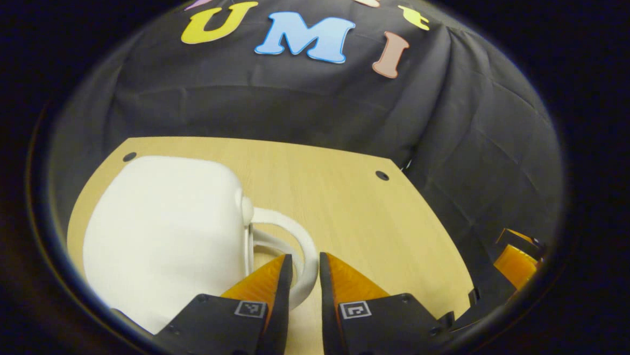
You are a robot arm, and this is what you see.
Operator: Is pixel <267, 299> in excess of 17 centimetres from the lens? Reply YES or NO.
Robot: NO
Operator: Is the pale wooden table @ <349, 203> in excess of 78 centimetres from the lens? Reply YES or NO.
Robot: NO
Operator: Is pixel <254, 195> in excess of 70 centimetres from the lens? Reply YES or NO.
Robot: NO
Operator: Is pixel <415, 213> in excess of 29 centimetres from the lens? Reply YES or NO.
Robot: YES
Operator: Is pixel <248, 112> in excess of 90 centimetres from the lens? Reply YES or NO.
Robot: NO
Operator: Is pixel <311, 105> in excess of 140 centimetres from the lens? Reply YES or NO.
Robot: NO
